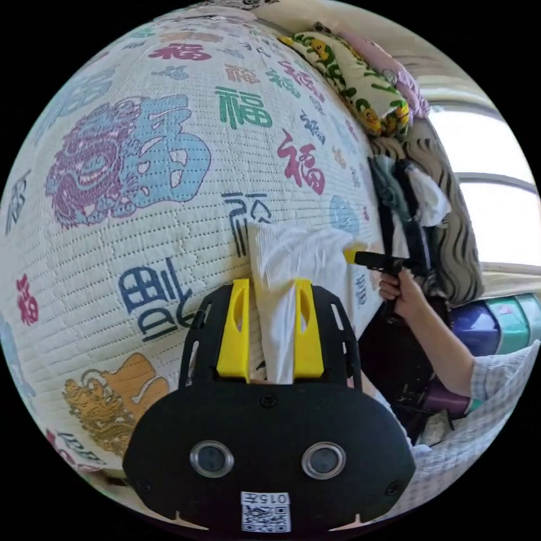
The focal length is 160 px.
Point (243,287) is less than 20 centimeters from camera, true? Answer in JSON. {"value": true}
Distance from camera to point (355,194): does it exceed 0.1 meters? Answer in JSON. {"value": true}
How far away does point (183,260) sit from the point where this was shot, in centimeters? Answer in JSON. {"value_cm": 11.3}
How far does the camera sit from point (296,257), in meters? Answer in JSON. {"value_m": 0.185}
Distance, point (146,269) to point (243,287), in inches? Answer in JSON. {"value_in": 3.0}
